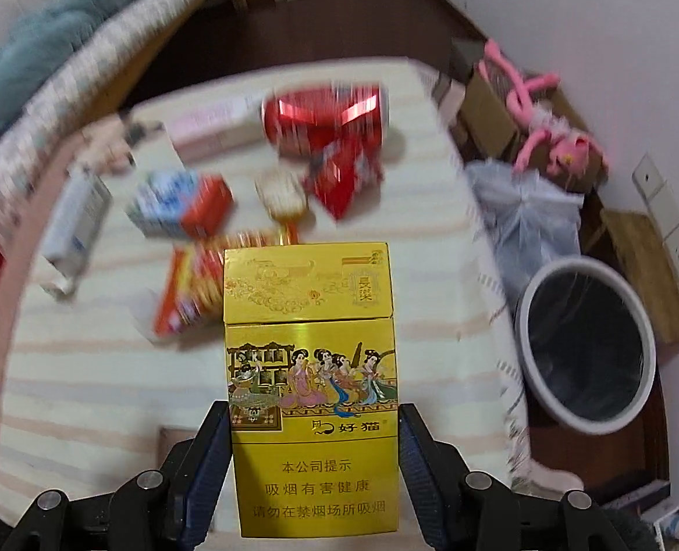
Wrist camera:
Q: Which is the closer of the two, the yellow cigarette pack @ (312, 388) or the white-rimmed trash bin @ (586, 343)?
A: the yellow cigarette pack
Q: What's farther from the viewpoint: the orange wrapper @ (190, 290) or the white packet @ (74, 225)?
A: the white packet
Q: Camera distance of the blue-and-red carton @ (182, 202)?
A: ~27.8 centimetres
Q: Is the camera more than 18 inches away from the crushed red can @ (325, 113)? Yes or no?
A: no
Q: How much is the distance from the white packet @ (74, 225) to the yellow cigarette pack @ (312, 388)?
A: ~32.3 centimetres
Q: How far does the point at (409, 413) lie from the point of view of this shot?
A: ~10.7 centimetres
